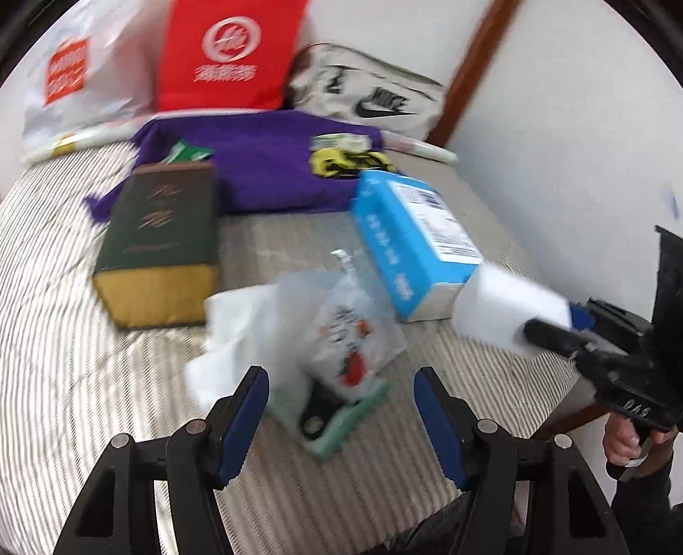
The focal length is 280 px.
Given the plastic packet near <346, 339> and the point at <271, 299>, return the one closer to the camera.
the point at <271, 299>
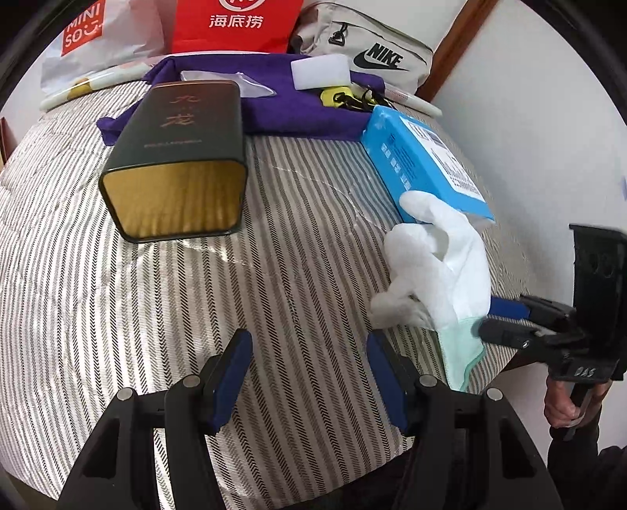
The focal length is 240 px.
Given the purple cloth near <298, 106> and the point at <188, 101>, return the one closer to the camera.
the point at <188, 101>
